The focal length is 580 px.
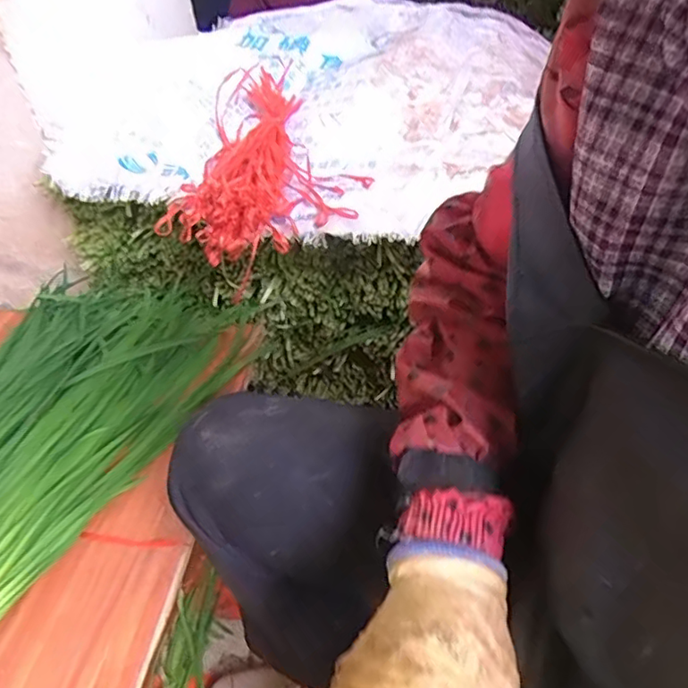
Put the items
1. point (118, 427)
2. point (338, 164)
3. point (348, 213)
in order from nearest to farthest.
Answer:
point (118, 427) → point (348, 213) → point (338, 164)

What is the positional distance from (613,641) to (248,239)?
0.552 meters

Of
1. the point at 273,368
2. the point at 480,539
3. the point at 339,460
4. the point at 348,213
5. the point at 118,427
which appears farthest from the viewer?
the point at 273,368

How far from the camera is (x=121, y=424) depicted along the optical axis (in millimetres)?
611

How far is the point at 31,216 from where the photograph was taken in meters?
0.874

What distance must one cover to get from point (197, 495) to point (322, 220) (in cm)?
39.4

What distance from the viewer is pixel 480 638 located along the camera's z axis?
0.888 ft

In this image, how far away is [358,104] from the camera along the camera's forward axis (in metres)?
0.939

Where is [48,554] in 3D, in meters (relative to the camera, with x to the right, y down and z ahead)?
(-0.259, 0.185, 0.510)

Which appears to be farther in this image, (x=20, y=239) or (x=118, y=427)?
(x=20, y=239)

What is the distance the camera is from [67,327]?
0.713 m

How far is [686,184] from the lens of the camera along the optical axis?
0.644 ft

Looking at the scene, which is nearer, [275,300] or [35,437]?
[35,437]

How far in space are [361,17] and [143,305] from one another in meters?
0.871

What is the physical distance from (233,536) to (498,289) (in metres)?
0.257

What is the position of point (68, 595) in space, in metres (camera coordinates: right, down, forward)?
(-0.236, 0.215, 0.496)

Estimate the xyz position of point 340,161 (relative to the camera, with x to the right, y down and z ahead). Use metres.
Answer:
(-0.004, -0.262, 0.833)

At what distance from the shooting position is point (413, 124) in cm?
86.7

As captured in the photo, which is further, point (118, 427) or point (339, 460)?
point (118, 427)

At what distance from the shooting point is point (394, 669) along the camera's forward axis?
0.260 meters

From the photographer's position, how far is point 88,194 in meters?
0.736

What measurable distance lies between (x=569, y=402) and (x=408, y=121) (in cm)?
69.7

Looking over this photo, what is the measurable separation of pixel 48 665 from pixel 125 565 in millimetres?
90
